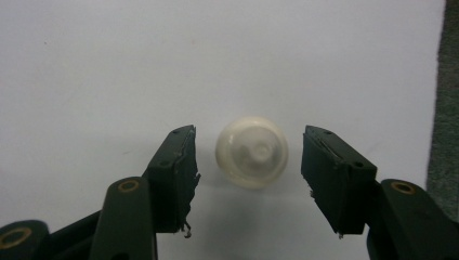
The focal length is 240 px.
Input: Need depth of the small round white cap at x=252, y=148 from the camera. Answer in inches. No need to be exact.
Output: About 6 in
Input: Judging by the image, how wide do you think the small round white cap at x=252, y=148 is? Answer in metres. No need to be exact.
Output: About 0.04 m
